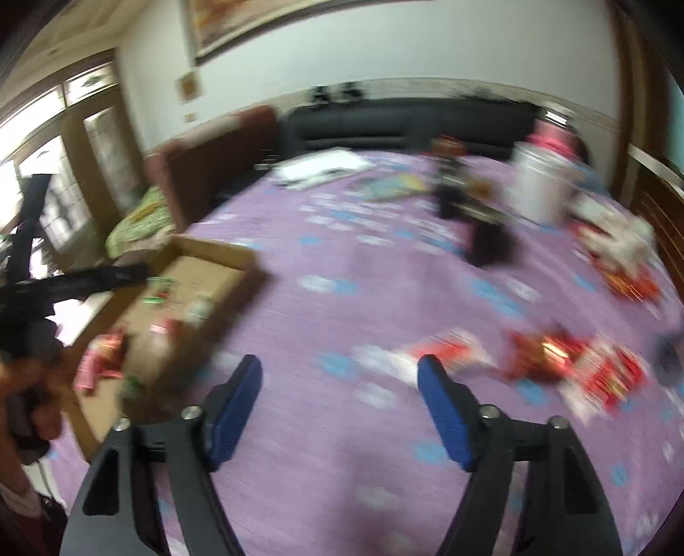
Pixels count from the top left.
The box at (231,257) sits 32.0cm from the camera.
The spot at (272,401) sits 19.0cm from the camera.
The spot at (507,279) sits 24.5cm from the camera.
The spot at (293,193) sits 49.9cm from the camera.
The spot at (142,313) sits 28.9cm from the camera.
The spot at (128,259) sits 112.5cm from the camera.
